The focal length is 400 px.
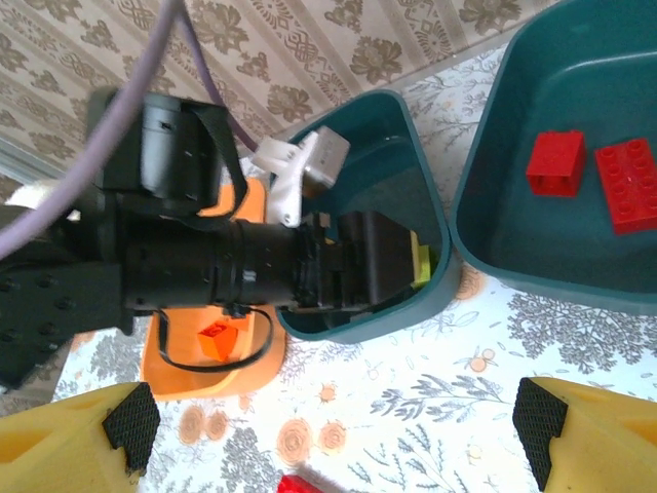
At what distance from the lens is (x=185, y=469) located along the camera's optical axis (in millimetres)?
420

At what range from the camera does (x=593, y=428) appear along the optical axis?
0.068 m

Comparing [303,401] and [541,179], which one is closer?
[541,179]

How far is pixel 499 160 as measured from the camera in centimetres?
33.2

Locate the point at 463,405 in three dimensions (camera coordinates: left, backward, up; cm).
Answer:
(-9.8, -29.7, -11.9)

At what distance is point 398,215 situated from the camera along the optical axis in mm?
402

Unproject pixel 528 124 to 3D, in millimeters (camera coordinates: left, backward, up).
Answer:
(-177, -358, 109)

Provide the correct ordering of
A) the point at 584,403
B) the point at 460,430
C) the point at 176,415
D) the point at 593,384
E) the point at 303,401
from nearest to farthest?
the point at 584,403
the point at 593,384
the point at 460,430
the point at 303,401
the point at 176,415

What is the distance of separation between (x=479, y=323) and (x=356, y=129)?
0.802ft

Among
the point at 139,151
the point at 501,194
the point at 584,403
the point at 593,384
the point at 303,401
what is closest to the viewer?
the point at 584,403

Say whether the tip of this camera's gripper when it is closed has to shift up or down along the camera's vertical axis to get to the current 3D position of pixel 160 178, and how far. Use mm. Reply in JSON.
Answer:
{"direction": "up", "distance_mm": 69}

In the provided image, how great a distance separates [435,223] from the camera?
14.67 inches

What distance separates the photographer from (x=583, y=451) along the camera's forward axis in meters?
0.071

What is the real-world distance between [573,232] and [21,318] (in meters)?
0.345

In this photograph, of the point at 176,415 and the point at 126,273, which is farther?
the point at 176,415

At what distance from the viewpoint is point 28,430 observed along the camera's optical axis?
0.227ft

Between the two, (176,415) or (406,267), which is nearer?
(406,267)

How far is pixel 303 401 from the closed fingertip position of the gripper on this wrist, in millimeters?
304

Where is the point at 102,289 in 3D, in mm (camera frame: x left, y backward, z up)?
(106, -184, -20)

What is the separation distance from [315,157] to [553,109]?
23.2 cm

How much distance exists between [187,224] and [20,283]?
0.268 feet

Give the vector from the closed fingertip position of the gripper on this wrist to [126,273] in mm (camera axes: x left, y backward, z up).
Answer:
(103, -104, 22)

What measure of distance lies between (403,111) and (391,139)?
0.076 m

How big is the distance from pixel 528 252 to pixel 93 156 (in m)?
0.299

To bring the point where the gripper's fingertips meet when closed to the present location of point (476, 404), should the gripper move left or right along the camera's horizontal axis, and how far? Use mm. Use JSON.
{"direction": "right", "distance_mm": 105}

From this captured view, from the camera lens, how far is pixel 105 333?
631 mm

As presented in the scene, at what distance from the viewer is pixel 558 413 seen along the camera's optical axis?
78mm
